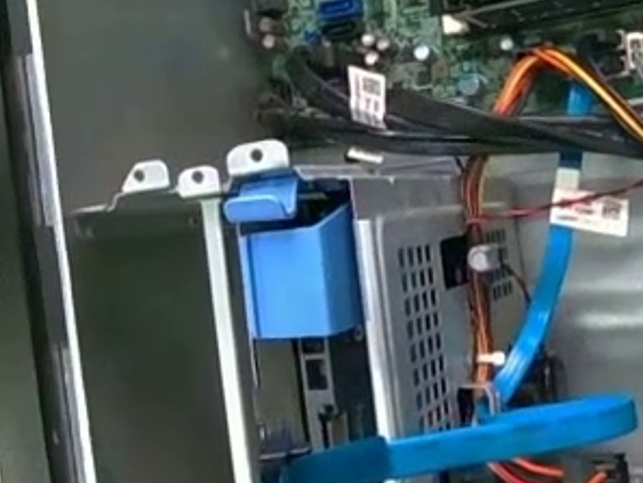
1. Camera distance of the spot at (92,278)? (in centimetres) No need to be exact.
Roughly 24 centimetres from the viewpoint.
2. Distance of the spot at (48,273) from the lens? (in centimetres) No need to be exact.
Looks like 23 centimetres.
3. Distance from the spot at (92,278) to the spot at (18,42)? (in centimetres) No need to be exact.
Approximately 6 centimetres.
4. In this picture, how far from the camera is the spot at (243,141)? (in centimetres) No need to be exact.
34 centimetres.
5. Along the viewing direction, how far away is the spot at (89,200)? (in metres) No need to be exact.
Somewhere near 0.24 metres.
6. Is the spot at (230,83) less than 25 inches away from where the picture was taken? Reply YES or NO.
YES
